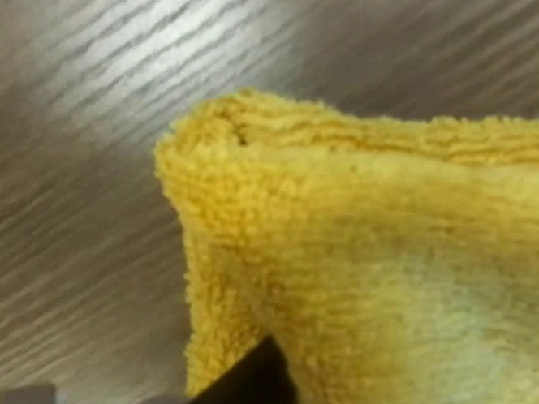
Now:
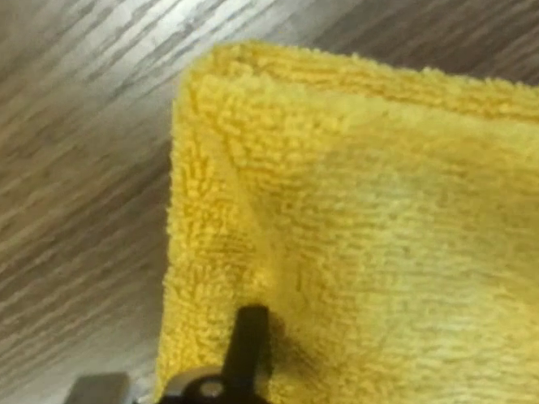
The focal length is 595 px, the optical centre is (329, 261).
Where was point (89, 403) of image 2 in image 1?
on the gripper
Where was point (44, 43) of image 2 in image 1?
out of view
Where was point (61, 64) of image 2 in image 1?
out of view
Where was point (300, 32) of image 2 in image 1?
out of view
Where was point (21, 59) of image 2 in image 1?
out of view
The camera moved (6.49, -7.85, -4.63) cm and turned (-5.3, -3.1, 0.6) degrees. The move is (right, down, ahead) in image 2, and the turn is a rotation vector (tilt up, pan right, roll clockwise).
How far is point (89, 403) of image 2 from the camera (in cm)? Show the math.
Same point in image 1: it moves with the camera, so can't triangulate
Depth ≈ 10.8 cm
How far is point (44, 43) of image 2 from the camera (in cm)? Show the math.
Same point in image 1: out of view, so can't triangulate
Depth ≈ 16.1 cm
